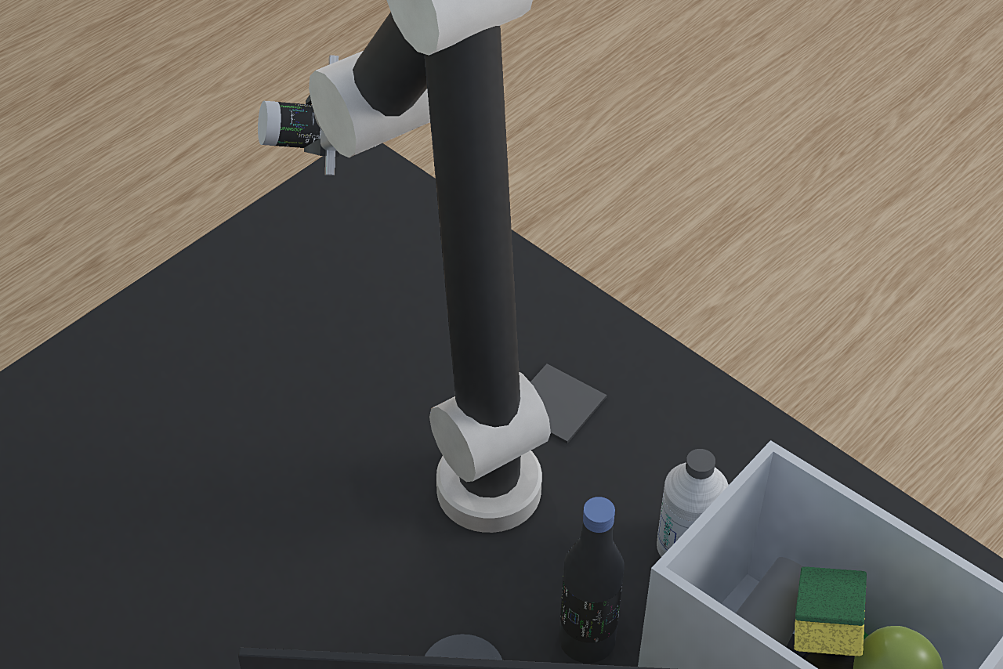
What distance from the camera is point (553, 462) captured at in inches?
78.85

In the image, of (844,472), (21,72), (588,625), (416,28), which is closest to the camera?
(416,28)

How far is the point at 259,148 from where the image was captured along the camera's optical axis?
3.28 metres

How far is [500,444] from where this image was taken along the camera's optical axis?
6.044 feet

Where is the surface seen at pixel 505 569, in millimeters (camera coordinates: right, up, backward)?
(4, -255, -1905)

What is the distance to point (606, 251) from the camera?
311.6 centimetres

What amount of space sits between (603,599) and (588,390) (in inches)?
15.05

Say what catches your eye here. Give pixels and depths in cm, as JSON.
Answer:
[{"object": "tile", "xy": [566, 401], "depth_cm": 205.7}]

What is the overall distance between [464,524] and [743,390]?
386 millimetres

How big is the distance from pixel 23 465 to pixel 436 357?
19.50 inches

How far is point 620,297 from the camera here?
304.3cm

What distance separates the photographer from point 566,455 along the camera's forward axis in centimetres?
201.0

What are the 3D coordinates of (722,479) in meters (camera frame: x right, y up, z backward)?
(0.232, -0.152, -1.842)

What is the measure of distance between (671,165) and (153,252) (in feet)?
3.16

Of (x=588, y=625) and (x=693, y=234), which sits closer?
(x=588, y=625)

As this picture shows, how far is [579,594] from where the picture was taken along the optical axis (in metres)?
1.74

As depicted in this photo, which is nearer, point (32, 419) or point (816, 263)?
point (32, 419)

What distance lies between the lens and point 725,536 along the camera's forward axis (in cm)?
175.7
